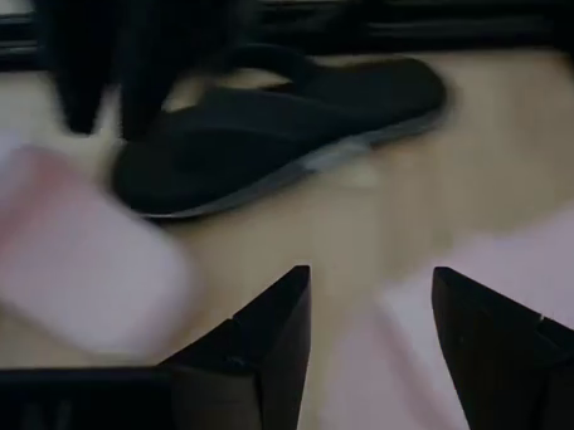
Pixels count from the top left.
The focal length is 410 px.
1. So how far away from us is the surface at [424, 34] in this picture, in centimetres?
38.5 cm
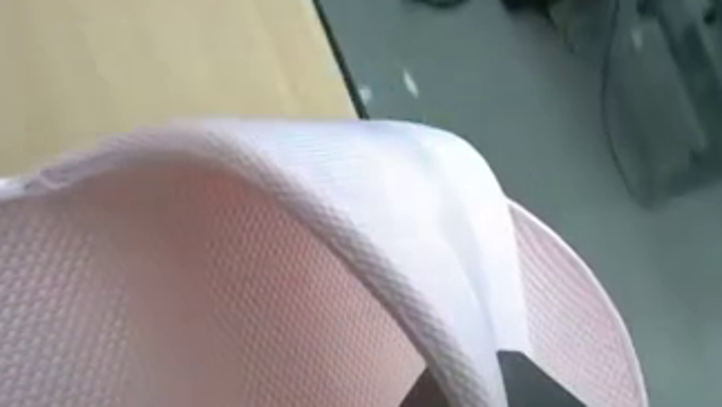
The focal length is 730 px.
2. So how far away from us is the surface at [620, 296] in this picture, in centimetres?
213.5 cm
